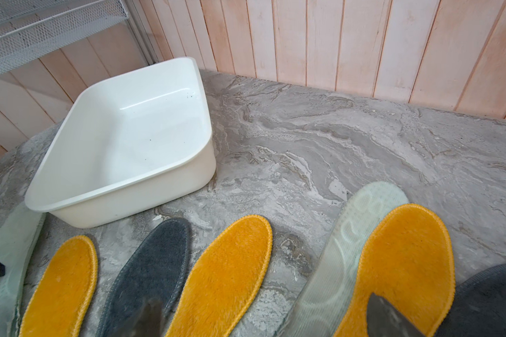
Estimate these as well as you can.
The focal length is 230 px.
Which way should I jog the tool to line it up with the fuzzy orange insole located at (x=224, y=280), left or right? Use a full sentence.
To reach the fuzzy orange insole located at (x=224, y=280), the hand has to go left.
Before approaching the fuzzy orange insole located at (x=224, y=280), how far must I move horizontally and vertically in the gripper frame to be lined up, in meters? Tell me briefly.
You'd move 0.048 m to the left and 0.114 m down.
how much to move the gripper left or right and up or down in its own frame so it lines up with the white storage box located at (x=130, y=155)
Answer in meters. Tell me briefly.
Go 0.255 m to the left and 0.065 m down.
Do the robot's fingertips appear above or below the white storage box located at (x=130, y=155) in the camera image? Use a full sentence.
The robot's fingertips appear below the white storage box located at (x=130, y=155) in the camera image.
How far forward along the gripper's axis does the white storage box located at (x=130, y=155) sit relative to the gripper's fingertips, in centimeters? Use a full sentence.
To be level with the white storage box located at (x=130, y=155), the gripper must still advance 33.4 cm.
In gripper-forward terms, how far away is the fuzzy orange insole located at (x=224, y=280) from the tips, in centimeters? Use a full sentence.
The approach-axis offset between the TCP and the fuzzy orange insole located at (x=224, y=280) is 11.4 cm.
